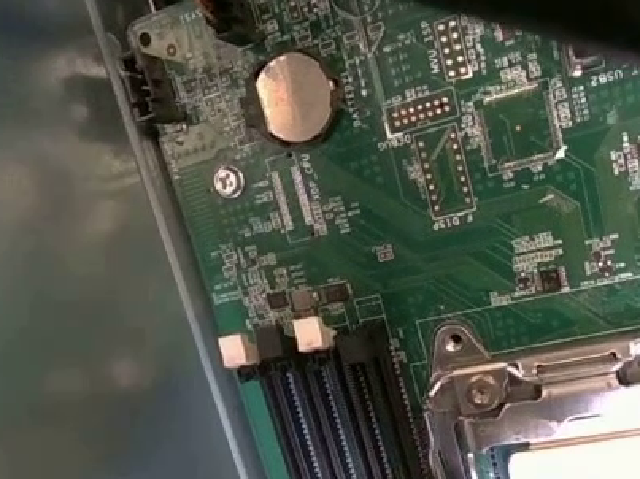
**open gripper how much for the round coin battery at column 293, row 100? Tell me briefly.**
Somewhere near 1.8 centimeters.

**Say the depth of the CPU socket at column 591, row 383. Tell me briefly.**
I'd estimate 14.5 centimeters.

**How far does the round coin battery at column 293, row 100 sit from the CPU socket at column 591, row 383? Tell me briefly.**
Somewhere around 9.6 centimeters.

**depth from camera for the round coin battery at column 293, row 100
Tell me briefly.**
It's 14.6 centimeters away.

